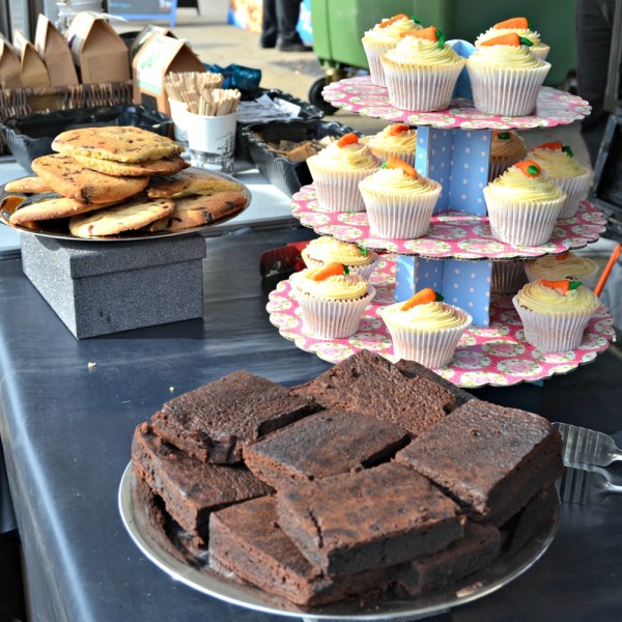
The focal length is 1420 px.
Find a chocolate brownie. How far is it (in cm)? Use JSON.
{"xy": [367, 518], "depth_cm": 85.2}
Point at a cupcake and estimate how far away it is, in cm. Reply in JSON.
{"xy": [425, 328], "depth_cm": 110.3}
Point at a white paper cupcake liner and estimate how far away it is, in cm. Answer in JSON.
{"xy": [427, 342], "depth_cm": 111.0}
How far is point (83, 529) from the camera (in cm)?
96.4
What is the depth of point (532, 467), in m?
0.92
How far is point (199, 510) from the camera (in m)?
0.90
